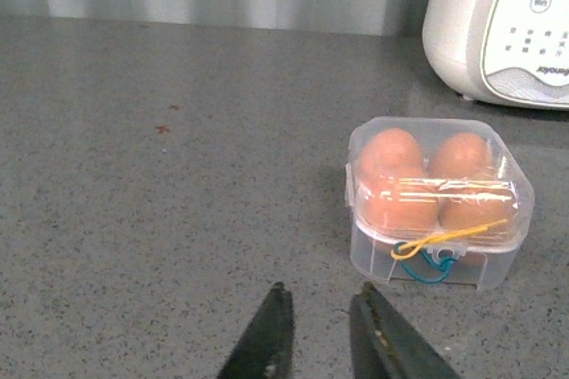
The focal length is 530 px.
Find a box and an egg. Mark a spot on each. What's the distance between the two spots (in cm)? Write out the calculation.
Box: at (438, 192), depth ≈ 28.8 cm
Egg: at (462, 155), depth ≈ 33.1 cm
Offset in the image plane ≈ 3.7 cm
Depth offset = 33.1 − 28.8 = 4.3 cm
Total distance = √(offset in the image plane² + depth offset²) = √(3.7² + 4.3²) = 5.7 cm
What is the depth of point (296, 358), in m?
0.259
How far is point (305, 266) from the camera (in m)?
0.318
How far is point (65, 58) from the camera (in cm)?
61.0
